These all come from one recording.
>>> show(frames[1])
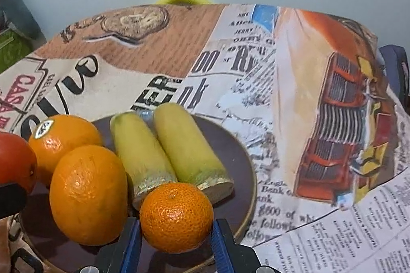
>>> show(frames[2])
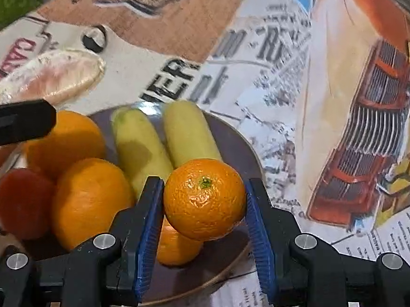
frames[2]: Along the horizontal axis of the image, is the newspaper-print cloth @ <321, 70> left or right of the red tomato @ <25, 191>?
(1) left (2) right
2
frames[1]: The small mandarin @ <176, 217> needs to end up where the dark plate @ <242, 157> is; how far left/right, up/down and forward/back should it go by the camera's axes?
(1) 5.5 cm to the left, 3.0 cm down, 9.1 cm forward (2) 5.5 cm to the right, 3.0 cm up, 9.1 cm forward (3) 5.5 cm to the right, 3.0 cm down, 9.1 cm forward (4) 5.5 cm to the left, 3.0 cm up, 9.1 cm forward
2
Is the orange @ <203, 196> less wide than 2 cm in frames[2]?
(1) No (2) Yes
1
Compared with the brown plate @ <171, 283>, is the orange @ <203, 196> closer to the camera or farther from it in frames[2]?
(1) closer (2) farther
1
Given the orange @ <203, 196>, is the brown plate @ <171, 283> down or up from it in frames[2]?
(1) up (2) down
2
